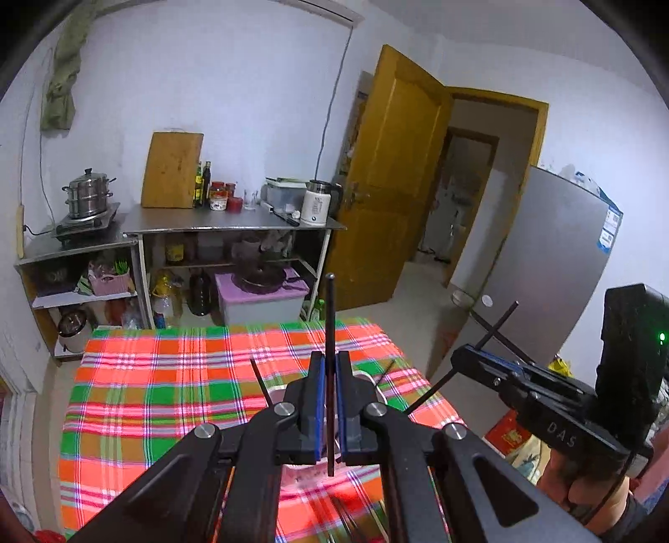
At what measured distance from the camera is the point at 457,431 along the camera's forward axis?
0.064 meters

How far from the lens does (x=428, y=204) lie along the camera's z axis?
3223mm

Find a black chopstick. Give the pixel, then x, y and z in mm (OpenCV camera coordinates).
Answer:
(330, 318), at (-1, 11, 113)

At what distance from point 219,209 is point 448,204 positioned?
3447 mm

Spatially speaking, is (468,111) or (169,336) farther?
(468,111)

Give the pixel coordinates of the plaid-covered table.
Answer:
[167,376]

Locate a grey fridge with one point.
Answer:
(556, 267)

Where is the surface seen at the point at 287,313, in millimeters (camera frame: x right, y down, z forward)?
(-270, 131, 1563)

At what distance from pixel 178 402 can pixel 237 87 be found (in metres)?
1.595

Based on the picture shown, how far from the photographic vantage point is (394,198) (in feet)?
5.612

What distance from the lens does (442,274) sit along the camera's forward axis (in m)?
3.418

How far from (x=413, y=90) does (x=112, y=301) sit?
89.57 inches

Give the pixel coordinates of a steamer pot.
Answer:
(88, 194)

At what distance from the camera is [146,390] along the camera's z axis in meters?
0.345

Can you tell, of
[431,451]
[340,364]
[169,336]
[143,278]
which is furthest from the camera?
[143,278]

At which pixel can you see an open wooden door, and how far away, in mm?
(393, 176), 1593 mm

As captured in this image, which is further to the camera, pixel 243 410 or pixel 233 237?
pixel 233 237

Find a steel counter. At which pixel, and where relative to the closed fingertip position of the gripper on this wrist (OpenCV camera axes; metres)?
[234, 224], offset (-0.472, -0.365, 1.022)

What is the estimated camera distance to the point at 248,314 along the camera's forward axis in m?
1.410

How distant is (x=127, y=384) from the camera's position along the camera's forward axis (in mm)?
339

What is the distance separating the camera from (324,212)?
1.352 metres

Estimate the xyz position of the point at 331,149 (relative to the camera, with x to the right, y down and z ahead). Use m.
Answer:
(-0.001, -1.021, 1.633)

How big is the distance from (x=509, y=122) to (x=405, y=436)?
10.923ft
